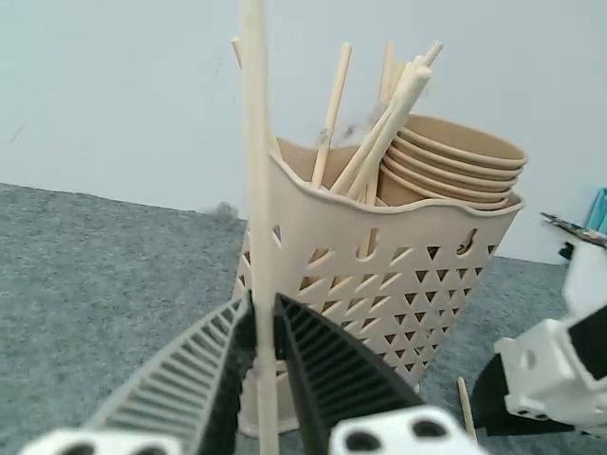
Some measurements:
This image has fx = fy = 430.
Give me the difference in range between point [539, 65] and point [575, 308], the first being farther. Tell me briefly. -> Roughly 9.3 inches.
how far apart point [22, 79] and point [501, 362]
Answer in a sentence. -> I get 17.5 inches.
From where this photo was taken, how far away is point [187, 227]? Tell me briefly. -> Around 17.0 inches.
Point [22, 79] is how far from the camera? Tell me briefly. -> 15.3 inches, roughly.
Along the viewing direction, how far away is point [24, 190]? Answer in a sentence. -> That's 16.6 inches.
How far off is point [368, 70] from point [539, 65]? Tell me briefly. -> Around 7.1 inches.
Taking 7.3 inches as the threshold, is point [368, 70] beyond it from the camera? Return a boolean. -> true
